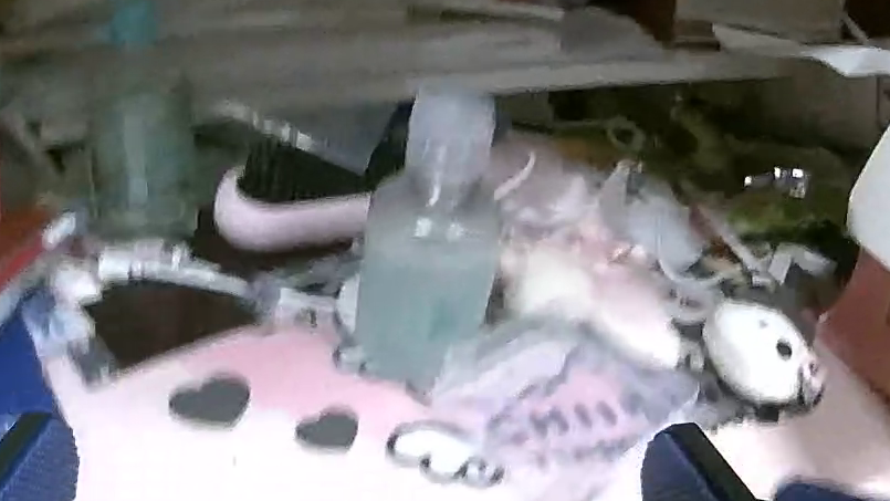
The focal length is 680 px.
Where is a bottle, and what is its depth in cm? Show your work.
Position in the image: (429, 265)
Opposite edges: (365, 232), (498, 248)
Span in pixels = sqrt((498 - 365)^2 + (248 - 232)^2) = 134 px
Actual span: about 4.5 cm
Depth = focal length * actual span / span in pixels = 680 * 4.5 / 134 = 22.8 cm
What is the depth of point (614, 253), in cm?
29.8
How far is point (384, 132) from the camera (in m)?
0.313
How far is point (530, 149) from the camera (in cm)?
35.8
